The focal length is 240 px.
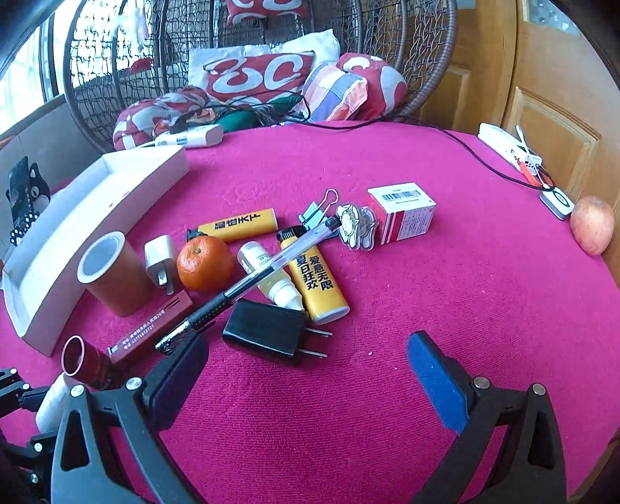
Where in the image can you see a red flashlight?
(81, 364)

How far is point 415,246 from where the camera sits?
0.183 meters

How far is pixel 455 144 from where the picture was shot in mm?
326

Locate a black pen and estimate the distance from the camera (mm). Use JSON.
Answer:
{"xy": [248, 282], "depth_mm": 142}

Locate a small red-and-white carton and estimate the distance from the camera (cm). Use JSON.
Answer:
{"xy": [402, 213], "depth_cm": 16.5}

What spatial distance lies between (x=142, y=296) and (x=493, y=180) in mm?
439

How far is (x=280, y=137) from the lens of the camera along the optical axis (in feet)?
1.107

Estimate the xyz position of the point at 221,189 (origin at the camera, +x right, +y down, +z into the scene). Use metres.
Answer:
(-0.099, -0.083, 0.252)

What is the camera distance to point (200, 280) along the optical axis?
149mm

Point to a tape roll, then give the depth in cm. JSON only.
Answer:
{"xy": [112, 271], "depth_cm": 12.4}

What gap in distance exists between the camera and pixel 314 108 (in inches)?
17.44

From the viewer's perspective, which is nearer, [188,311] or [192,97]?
[188,311]

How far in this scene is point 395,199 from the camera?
172mm

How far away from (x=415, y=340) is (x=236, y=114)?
1.822ft

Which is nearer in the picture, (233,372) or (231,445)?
(231,445)

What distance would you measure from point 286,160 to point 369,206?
0.501 feet

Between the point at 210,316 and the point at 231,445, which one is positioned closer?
the point at 231,445

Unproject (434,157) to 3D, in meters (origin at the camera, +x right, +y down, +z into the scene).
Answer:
(0.184, -0.151, 0.287)

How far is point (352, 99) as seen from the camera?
0.348m

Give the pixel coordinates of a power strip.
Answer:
(507, 147)

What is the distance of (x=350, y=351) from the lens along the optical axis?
0.134 m

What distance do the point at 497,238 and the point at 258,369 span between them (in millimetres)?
243

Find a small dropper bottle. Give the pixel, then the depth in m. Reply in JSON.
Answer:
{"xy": [271, 277], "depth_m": 0.148}
